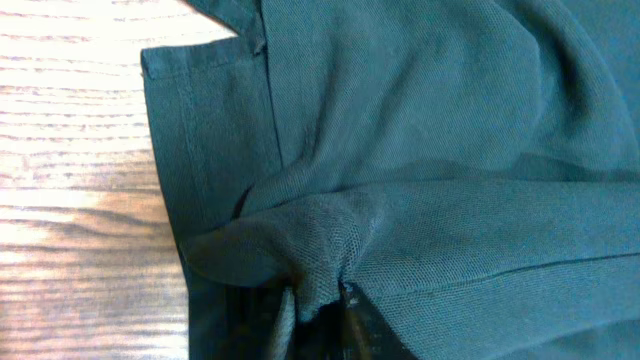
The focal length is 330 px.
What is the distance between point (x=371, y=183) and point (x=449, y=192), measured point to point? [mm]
33
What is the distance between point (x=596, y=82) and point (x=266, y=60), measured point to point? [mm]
148
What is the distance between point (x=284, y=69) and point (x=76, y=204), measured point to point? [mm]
98
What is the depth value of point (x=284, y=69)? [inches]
5.4
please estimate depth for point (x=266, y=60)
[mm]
138
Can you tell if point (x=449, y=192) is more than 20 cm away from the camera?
No
